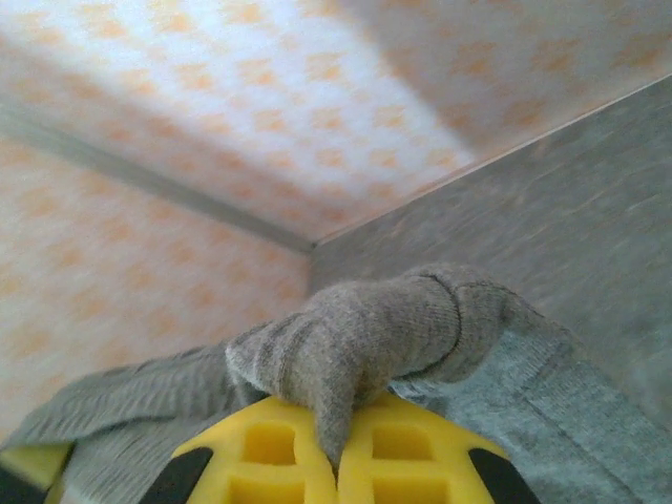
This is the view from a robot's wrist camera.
### Please compute the straight-line distance between the surface at (x=38, y=459) and the surface at (x=49, y=139). (in cm) A rough figure will do. Don't use digits.
sixty-three centimetres

### Please compute the straight-line distance between the surface at (x=434, y=121) and the surface at (x=295, y=80). (in cm) A rough figure will do. Don't use digits.
twenty-one centimetres

### Please compute the straight-line distance between the surface at (x=142, y=236) and the surface at (x=253, y=27). (in cm) A rough figure will do. Don't use digits.
forty-five centimetres

### distance camera the surface at (x=49, y=139)
(in cm) A rough figure will do. Don't use digits.
seventy centimetres

